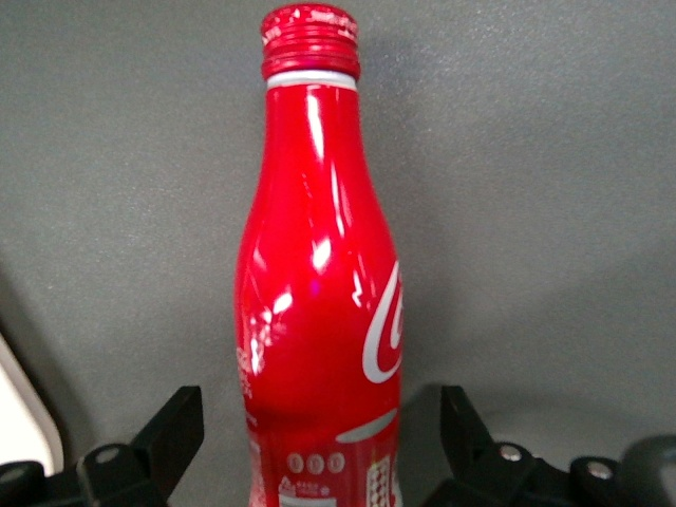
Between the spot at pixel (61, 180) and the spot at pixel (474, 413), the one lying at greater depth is the spot at pixel (61, 180).
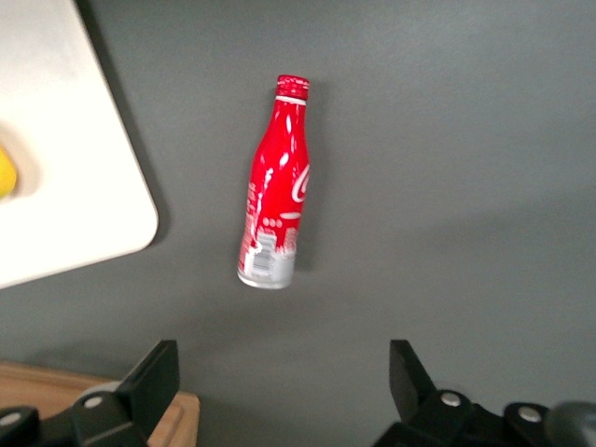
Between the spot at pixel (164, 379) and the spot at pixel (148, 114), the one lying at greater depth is the spot at pixel (148, 114).
